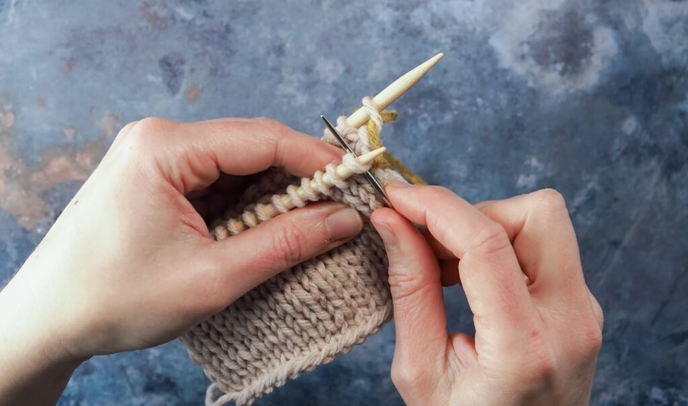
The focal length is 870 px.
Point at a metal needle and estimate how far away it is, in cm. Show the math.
Position in the image: (351, 151)
Edges: (321, 115), (392, 206)
Apparent size = √((392 - 321)² + (206 - 115)²) = 115 px
True size ≈ 4.7 cm
Distance from the camera = focal length · true size / apparent size = 870 · 4.7 / 115 = 35.6 cm
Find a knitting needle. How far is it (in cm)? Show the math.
Position in the image: (289, 201)
Edges: (216, 235), (385, 149)
Apparent size = √((385 - 216)² + (235 - 149)²) = 190 px
True size ≈ 8.0 cm
Distance from the camera = focal length · true size / apparent size = 870 · 8.0 / 190 = 36.6 cm
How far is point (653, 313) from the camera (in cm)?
48.0
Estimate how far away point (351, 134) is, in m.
0.36
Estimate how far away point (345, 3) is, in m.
0.48
